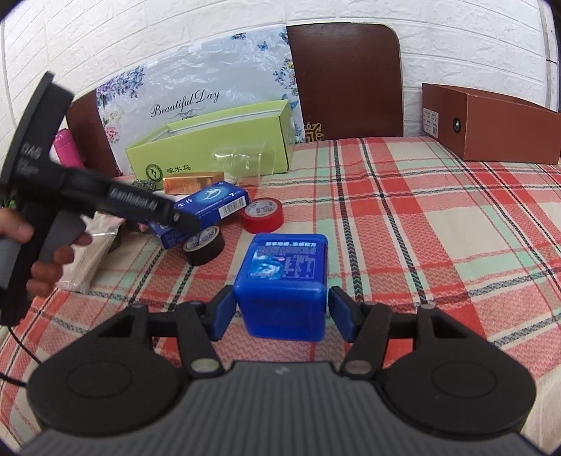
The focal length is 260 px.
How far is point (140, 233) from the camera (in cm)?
31.8
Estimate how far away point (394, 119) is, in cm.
46.1
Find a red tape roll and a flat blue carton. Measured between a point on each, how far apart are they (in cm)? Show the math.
Red tape roll: pixel (262, 214), depth ≈ 27.6 cm
Flat blue carton: pixel (210, 203), depth ≈ 27.0 cm
Gap across the image ≈ 5.6 cm
Depth gap = 27.6 − 27.0 = 0.6 cm
Straight-line distance = √(gap across the image² + depth gap²) = √(5.6² + 0.6²) = 5.6 cm
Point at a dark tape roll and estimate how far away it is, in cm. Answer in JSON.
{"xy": [203, 246], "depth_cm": 24.2}
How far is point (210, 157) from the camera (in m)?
0.380
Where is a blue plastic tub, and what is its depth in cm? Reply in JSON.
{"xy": [285, 281], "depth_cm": 11.9}
